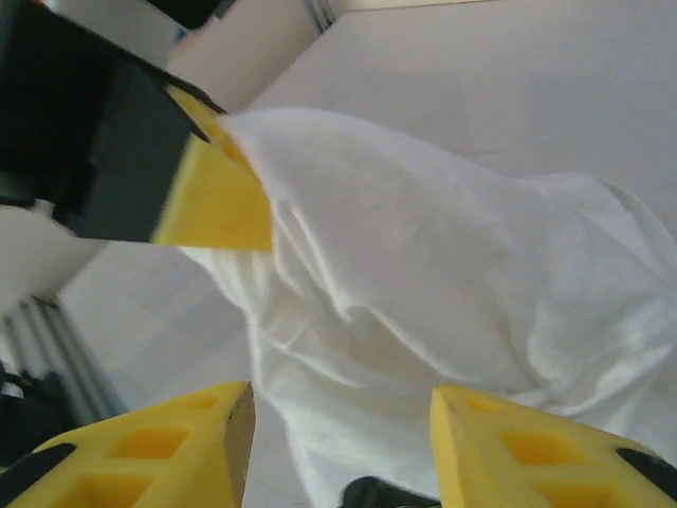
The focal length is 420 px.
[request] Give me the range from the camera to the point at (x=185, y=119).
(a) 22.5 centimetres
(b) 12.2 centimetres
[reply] (b) 12.2 centimetres
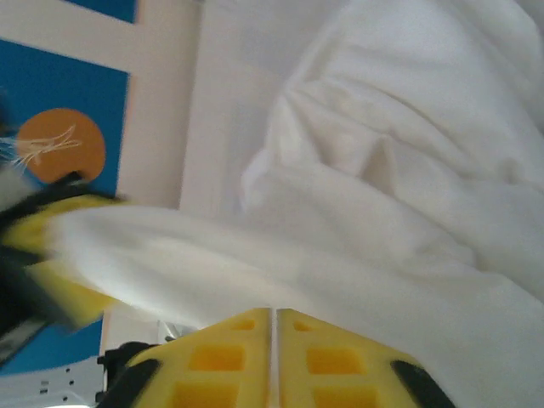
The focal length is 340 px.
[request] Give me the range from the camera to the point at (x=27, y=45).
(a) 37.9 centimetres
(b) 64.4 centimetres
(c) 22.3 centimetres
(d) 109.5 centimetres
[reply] (b) 64.4 centimetres
